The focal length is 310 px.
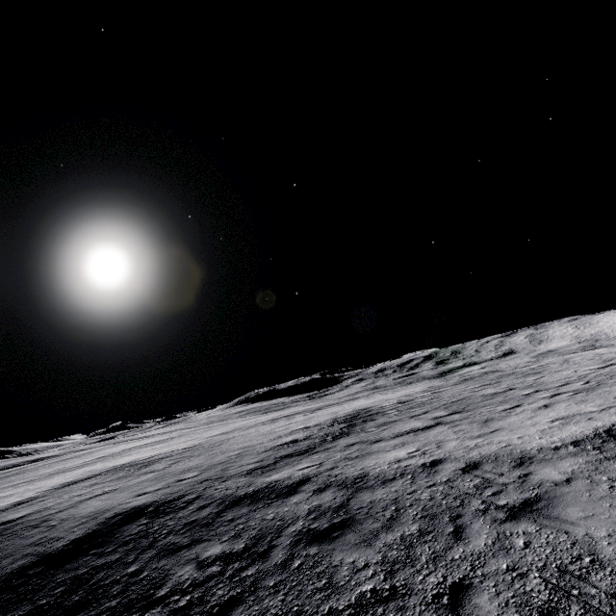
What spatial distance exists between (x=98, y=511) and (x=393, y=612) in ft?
42.0

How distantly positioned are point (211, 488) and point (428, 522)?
8.47 meters

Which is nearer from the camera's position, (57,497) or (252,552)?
(252,552)

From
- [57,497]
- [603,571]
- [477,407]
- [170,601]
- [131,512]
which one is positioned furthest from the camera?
[57,497]

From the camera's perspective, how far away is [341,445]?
1317 cm

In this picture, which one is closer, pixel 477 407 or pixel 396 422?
pixel 477 407

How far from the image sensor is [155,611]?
6152mm

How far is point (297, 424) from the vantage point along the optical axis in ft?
73.8

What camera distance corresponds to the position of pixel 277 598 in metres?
5.54

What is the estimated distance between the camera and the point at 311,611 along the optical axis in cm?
505

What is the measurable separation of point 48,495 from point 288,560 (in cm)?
2004

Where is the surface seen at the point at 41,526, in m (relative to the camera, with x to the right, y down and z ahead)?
(-10.66, 8.77, 12.34)

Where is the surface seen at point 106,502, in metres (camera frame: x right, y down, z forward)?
(-8.69, 8.40, 13.27)

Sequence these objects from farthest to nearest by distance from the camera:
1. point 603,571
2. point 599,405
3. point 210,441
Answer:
1. point 210,441
2. point 599,405
3. point 603,571

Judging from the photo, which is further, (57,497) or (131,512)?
(57,497)

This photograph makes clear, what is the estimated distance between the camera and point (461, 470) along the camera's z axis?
7.75m

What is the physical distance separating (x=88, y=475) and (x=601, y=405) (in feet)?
96.6

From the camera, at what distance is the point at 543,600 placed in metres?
4.08

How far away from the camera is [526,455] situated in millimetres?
7508

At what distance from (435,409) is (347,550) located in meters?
11.1

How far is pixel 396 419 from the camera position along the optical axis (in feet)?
51.8

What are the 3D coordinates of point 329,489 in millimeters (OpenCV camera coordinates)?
(620, 5191, 8812)

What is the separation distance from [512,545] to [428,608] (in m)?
1.79
